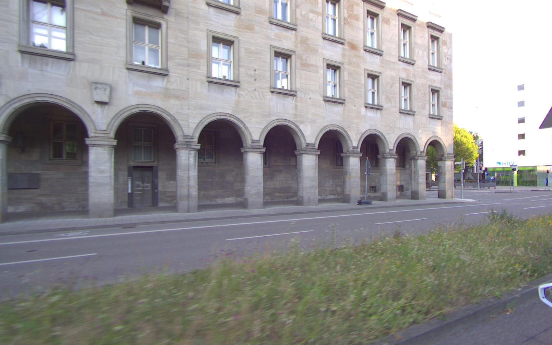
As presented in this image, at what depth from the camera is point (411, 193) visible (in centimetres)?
2291

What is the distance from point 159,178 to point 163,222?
6.03 meters

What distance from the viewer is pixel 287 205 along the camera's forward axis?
643 inches

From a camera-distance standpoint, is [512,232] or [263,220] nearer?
[512,232]

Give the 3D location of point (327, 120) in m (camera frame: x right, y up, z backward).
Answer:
(3.19, 3.34, -18.24)

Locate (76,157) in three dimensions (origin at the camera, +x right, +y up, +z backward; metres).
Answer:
(-10.40, 0.85, -14.61)

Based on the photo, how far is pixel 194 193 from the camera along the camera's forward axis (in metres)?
14.1

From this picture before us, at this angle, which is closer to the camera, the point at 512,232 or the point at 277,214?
the point at 512,232

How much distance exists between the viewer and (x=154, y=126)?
1635 centimetres

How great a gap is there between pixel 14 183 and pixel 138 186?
5.35 metres

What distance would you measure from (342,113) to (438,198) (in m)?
10.0

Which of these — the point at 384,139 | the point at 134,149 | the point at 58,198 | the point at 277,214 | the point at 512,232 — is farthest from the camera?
the point at 384,139

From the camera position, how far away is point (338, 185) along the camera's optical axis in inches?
910

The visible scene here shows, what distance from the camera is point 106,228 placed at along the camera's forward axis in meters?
9.89

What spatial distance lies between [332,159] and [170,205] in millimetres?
12850

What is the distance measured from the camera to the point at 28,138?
13.7 m

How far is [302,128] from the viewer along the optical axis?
681 inches

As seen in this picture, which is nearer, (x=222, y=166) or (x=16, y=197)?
(x=16, y=197)

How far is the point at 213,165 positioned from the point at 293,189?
622 cm

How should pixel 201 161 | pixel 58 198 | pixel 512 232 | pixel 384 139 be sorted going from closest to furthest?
pixel 512 232 → pixel 58 198 → pixel 201 161 → pixel 384 139

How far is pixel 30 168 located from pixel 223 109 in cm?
969

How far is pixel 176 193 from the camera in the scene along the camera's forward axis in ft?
45.1

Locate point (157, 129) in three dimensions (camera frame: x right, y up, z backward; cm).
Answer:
(-703, 252, -1646)
